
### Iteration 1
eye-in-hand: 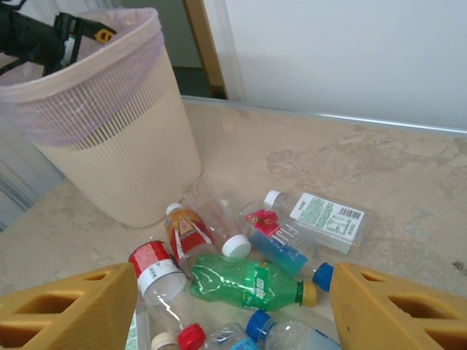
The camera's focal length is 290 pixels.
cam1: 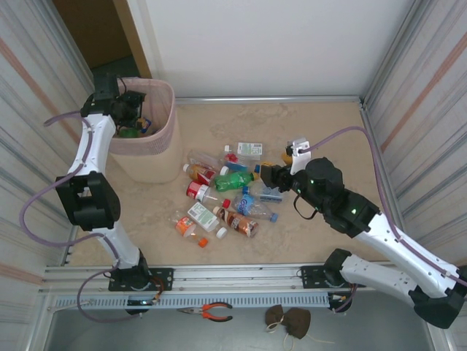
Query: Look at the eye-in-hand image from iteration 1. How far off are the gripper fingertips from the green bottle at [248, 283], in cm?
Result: 27.9

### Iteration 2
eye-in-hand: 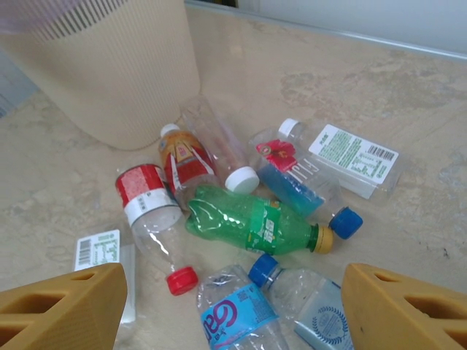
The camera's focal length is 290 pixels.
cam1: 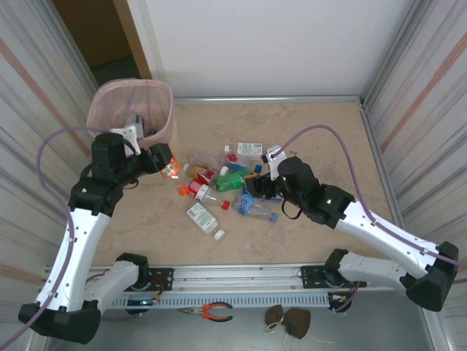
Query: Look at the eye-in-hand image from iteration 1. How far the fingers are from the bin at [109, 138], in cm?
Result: 34.7
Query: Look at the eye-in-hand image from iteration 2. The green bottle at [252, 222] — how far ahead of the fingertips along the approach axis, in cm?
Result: 17.7
